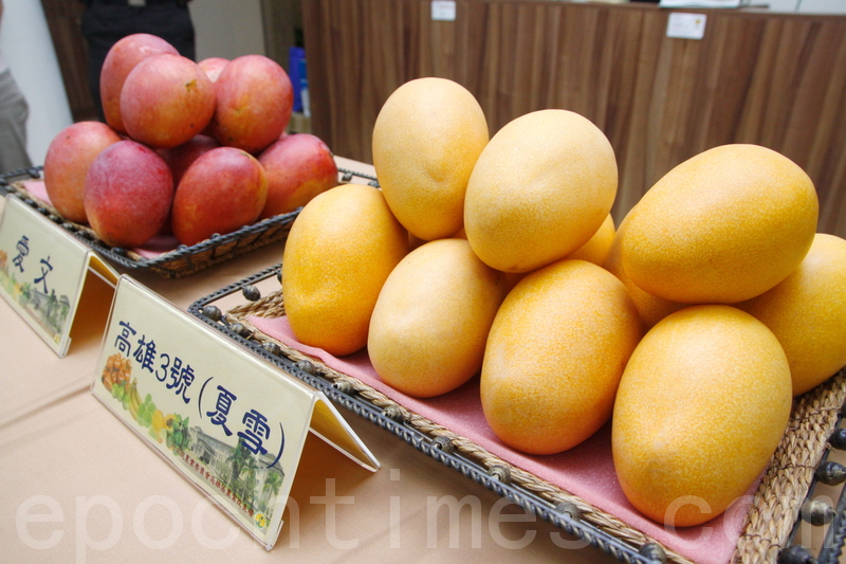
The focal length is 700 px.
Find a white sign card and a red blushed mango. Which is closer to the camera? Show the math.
White sign card: at (213, 407), depth: about 48.1 cm
Red blushed mango: at (128, 194), depth: about 70.8 cm
Depths: 48.1 < 70.8
Closer to the camera: white sign card
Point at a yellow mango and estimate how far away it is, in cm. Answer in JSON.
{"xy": [698, 413], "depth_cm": 40.1}
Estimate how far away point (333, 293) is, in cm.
55.5
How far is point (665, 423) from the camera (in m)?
0.406
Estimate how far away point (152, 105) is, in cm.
73.3
